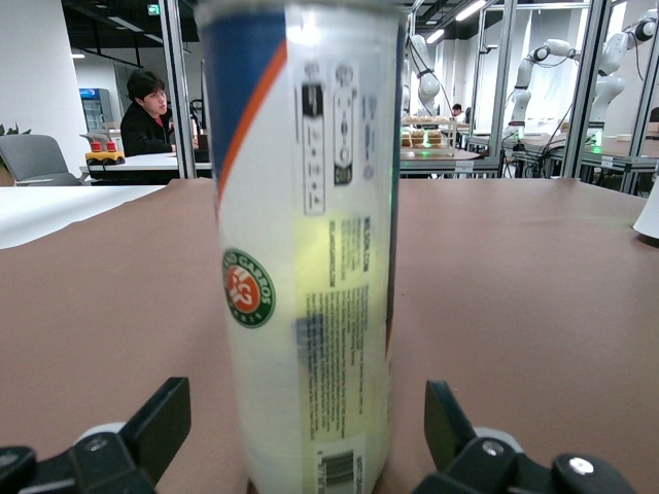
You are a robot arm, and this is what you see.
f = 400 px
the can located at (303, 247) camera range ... 0.133 metres
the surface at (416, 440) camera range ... 0.229 metres
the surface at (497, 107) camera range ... 1.919 metres
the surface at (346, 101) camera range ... 0.122 metres
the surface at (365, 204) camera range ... 0.135 metres
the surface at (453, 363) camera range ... 0.301 metres
